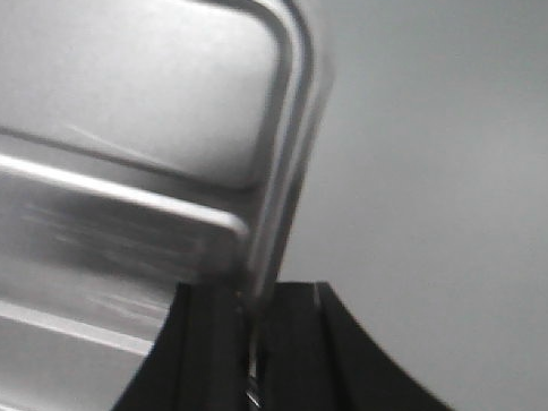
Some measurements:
Input: How far does point 257,362 lie from the point of view of this shot in meters? Tell me briefly.
Output: Point 257,362 appears at a camera distance of 0.098m.
Input: How far is point 25,112 from me, looking through this camera in meters? Tell me briefly.
Output: The camera is separated from point 25,112 by 0.121m.
Input: How do point 268,385 and point 167,82 compare, which is closer to the camera? Tell me briefly.
Output: Comparing point 268,385 and point 167,82, the smaller distance from the camera belongs to point 268,385.
Input: What depth does the camera see point 232,153 at in meters? Tell me briefly.
Output: The camera is separated from point 232,153 by 0.121m.
